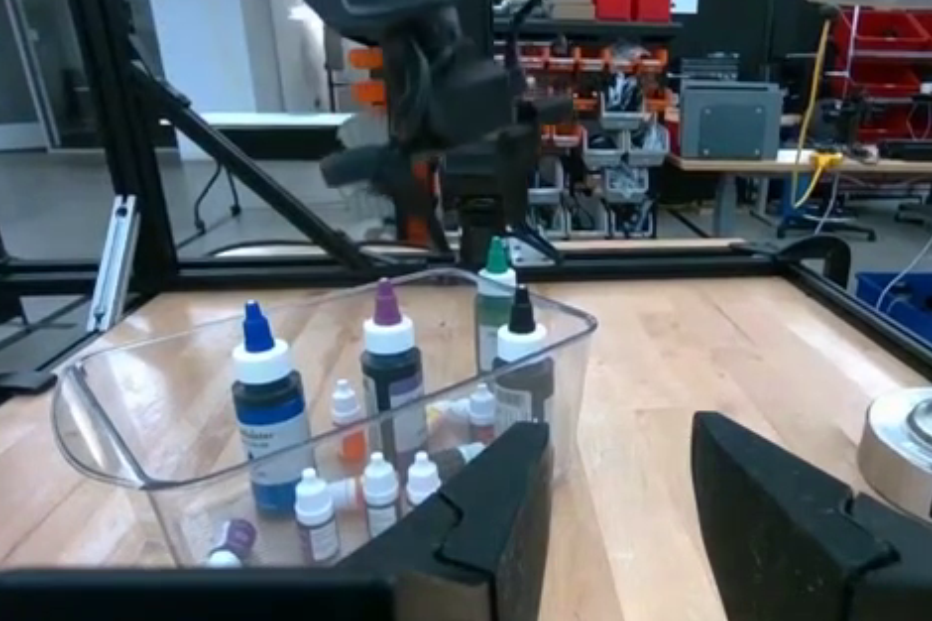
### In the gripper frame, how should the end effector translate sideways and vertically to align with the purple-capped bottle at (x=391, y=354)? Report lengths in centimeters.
Left: 9.5 centimeters, down: 7.1 centimeters.

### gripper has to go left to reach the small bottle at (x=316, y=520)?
Yep.

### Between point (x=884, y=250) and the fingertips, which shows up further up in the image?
Point (x=884, y=250).

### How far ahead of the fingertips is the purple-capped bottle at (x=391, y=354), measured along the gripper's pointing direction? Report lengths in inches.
8.0 inches.

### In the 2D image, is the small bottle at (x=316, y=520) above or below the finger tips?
Below.

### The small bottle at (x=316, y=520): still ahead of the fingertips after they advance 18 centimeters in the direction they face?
Nope.

